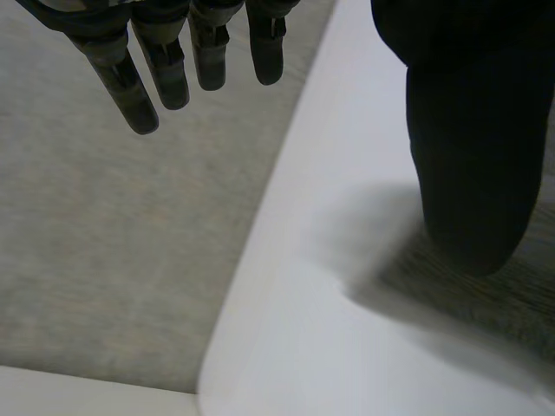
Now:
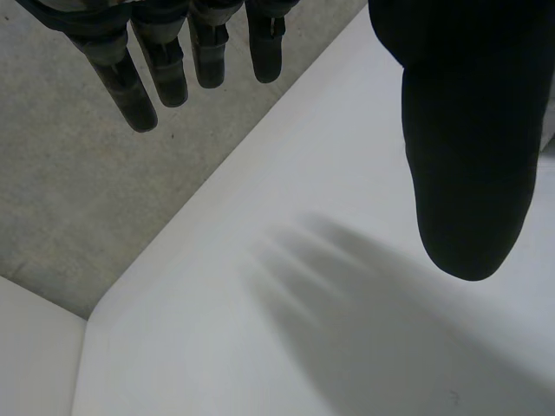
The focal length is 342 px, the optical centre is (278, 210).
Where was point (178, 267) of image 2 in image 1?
[276, 311]
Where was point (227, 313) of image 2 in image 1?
[374, 358]
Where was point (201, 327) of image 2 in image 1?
[345, 384]
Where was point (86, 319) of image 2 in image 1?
[194, 392]
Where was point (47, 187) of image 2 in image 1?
[107, 272]
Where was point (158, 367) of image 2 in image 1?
out of view
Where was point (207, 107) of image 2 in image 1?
[234, 123]
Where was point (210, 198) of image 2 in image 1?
[277, 220]
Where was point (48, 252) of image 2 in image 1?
[133, 337]
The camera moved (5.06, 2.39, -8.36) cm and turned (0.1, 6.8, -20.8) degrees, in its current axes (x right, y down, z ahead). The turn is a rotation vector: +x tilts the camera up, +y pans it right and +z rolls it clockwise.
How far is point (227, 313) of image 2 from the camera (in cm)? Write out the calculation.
Match in image 1: (374, 358)
Lens distortion: small
With the camera's turn undone = (374, 358) rotated by (-0.1, -6.8, 20.8) degrees = (275, 373)
Parallax in y = 373 - 313 = 60 px
Pixels from centre = 373 - 210 = 163 px
Depth = (focal length * move down - pixels from centre * move ahead) / parallax = (342 * 2.39 - 163 * (-8.36)) / 60 = (817.38 - (-1362.68)) / 60 = 2180.06 / 60 = 36.3 cm
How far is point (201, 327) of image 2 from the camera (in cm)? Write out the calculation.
Match in image 1: (345, 384)
Lens distortion: small
With the camera's turn undone = (345, 384) rotated by (-0.1, -6.8, 20.8) degrees = (239, 389)
Parallax in y = 389 - 327 = 62 px
Pixels from centre = 389 - 210 = 179 px
Depth = (focal length * move down - pixels from centre * move ahead) / parallax = (342 * 2.39 - 179 * (-8.36)) / 62 = (817.38 - (-1496.44)) / 62 = 2313.82 / 62 = 37.3 cm
